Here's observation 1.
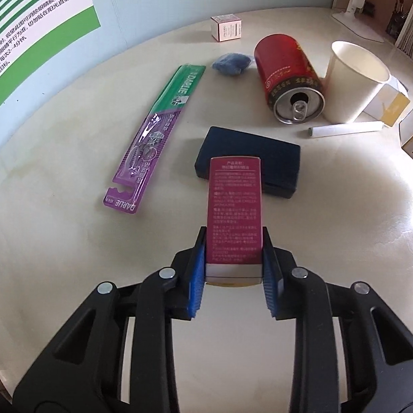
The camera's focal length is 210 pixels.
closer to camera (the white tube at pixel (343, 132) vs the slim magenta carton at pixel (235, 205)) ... the slim magenta carton
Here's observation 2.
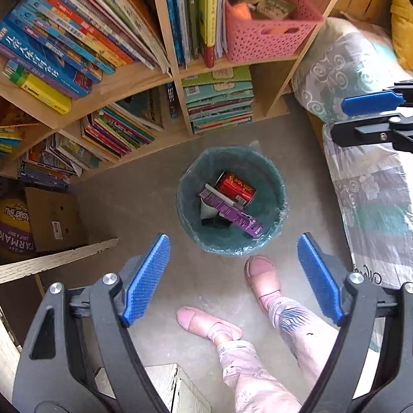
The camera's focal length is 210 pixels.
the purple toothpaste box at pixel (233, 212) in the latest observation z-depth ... 54.8 cm
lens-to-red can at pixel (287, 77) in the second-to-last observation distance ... 16.6 cm
